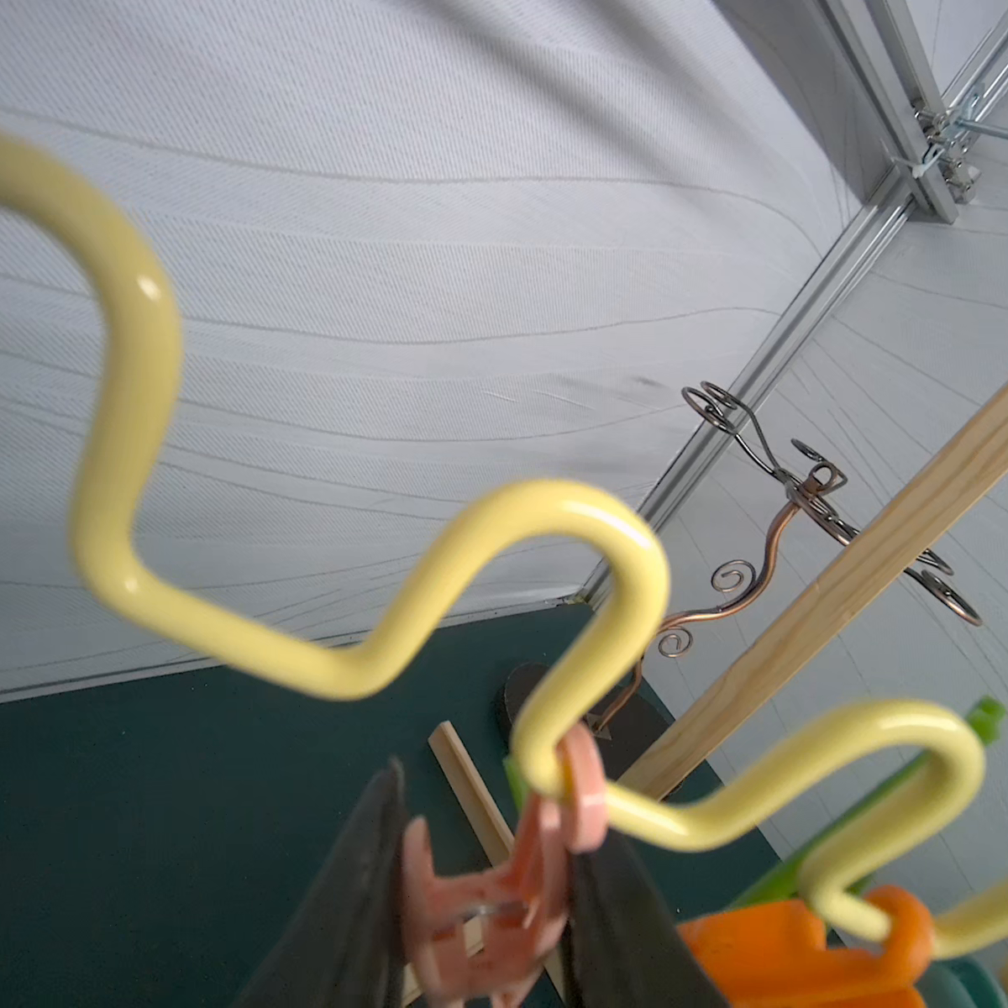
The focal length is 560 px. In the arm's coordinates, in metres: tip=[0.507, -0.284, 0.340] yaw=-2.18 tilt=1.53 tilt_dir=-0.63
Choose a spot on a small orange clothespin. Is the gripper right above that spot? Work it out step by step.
Small orange clothespin: at (514, 894)
Spot straight below the gripper: (487, 806)
Offset right in the image ~ 0.000 m
Offset up in the image ~ -0.017 m
Image right, in the arm's axes = (cos(yaw), sin(yaw)) = (cos(-2.18), sin(-2.18)) = (-0.572, -0.820)
Image up, in the arm's axes = (-sin(yaw), cos(yaw)) = (0.820, -0.572)
Move = offset right * image right + offset up * image up = 0.000 * (-0.572, -0.820) + (-0.017) * (0.820, -0.572) = (-0.014, 0.010) m
Goal = tip + move = (0.507, -0.284) + (-0.014, 0.010) = (0.493, -0.274) m
Length of the move = sqrt((-0.014)**2 + 0.010**2) = 0.017 m
Lined up (within 0.02 m)? 0.017 < 0.02, so yes
